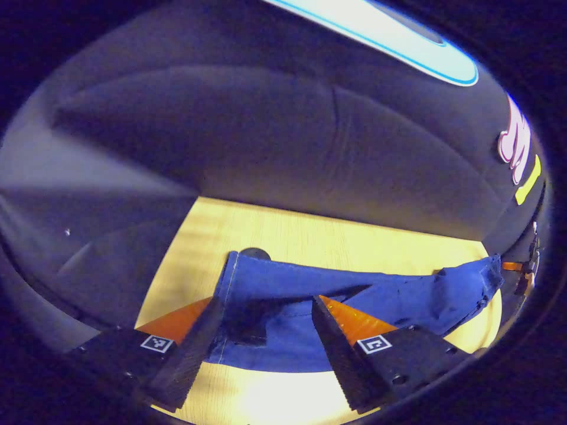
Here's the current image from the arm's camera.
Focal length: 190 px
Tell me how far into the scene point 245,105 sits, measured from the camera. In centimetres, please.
about 17.7 cm
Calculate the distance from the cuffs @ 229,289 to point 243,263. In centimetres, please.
about 5.3 cm
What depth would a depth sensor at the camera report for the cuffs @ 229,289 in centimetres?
about 23.7 cm
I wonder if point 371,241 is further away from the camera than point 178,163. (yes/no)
yes
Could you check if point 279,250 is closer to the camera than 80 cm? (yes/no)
yes
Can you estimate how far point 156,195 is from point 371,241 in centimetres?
about 46.6 cm
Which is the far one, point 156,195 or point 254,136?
point 156,195
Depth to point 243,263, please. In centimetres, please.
about 27.6 cm
